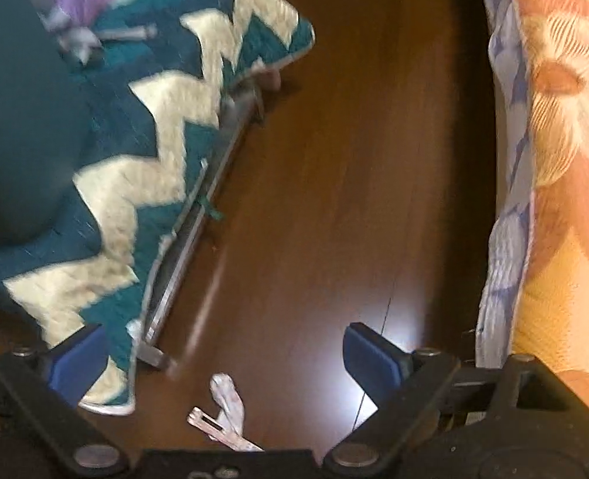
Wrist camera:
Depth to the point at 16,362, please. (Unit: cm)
7.6
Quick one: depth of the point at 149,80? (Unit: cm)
50.9
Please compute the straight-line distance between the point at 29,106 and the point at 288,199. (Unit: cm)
57.8
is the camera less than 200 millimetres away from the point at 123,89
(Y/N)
N
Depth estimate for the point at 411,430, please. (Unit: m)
0.067
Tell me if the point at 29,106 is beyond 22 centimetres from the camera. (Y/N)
Y
